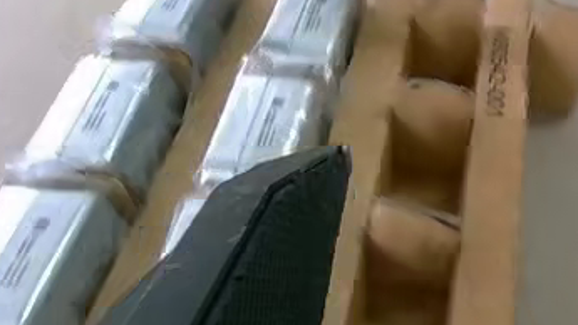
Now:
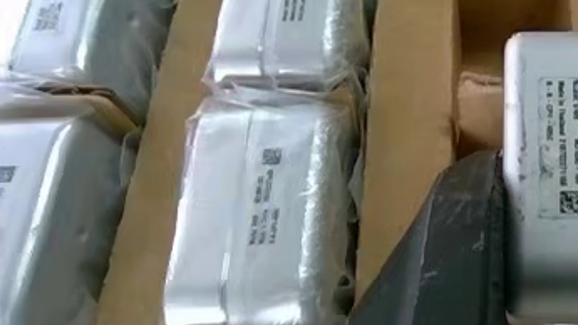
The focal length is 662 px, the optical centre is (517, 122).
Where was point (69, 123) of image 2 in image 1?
[92, 196]
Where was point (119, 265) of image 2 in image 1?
[103, 304]
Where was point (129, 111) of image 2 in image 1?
[133, 194]
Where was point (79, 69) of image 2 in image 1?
[106, 160]
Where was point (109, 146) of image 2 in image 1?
[115, 217]
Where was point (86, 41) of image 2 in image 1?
[115, 141]
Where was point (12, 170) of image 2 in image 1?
[47, 222]
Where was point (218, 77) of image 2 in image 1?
[203, 178]
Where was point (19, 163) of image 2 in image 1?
[52, 219]
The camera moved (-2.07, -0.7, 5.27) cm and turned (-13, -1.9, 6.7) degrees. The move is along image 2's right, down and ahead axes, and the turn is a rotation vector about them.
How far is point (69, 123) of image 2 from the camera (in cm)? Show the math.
In image 1: (92, 196)
Lens distortion: too large to triangulate
Estimated depth ≈ 11.6 cm
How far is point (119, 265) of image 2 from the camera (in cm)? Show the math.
In image 1: (103, 304)
Lens distortion: too large to triangulate
Estimated depth ≈ 11.5 cm
